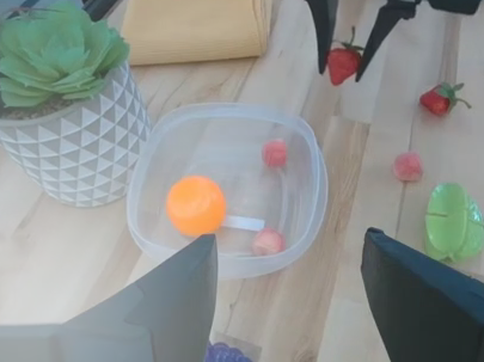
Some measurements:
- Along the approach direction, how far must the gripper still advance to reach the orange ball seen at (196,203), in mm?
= 207
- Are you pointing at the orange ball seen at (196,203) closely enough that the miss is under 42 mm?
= no
